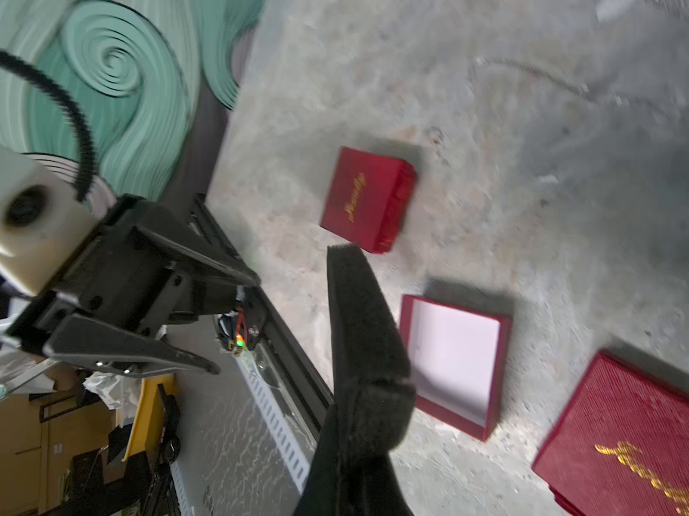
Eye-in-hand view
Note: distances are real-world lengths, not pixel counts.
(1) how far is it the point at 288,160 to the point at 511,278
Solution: 0.327m.
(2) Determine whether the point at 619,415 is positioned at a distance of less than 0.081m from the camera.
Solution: No.
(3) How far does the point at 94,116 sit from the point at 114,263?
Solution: 0.509m.
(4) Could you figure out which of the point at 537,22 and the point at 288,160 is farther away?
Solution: The point at 288,160.
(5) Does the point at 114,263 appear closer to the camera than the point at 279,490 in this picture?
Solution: Yes.
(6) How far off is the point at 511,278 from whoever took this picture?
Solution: 0.219m.
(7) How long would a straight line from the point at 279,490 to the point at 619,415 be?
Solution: 0.379m.
